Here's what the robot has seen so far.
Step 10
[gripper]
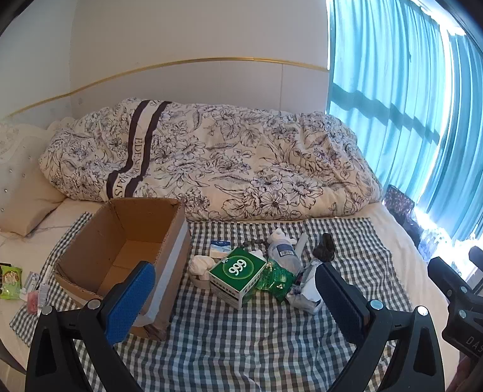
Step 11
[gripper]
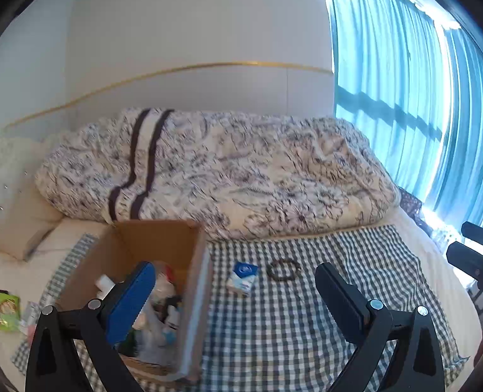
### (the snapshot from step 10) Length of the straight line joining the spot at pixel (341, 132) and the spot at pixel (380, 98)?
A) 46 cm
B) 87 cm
B

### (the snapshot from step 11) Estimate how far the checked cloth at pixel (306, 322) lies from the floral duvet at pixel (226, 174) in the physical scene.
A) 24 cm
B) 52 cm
B

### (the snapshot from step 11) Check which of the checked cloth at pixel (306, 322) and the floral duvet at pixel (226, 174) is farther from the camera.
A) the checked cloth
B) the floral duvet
B

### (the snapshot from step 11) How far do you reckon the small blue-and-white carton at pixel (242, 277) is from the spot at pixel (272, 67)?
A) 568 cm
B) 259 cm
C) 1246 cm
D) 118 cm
D

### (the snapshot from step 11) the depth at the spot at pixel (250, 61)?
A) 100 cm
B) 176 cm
A

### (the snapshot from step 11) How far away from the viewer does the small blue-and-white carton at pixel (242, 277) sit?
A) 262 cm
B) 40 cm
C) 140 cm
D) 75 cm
B

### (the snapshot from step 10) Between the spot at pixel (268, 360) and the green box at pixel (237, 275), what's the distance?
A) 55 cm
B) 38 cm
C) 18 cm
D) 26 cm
C

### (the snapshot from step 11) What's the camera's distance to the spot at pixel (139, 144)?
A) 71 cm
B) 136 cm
A

